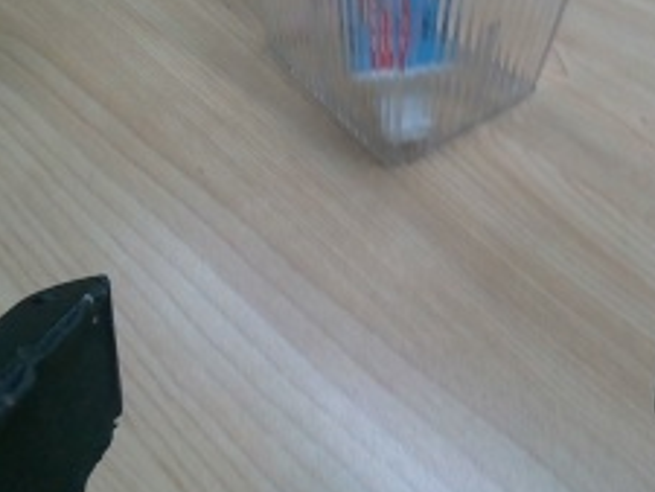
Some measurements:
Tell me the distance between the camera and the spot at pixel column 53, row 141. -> About 11 inches.
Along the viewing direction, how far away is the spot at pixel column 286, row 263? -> About 9 inches.
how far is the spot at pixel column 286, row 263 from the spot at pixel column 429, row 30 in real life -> About 4 inches.
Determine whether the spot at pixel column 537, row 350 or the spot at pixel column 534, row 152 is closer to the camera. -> The spot at pixel column 537, row 350.
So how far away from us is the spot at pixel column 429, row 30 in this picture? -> About 8 inches.
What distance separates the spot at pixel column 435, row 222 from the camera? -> About 9 inches.
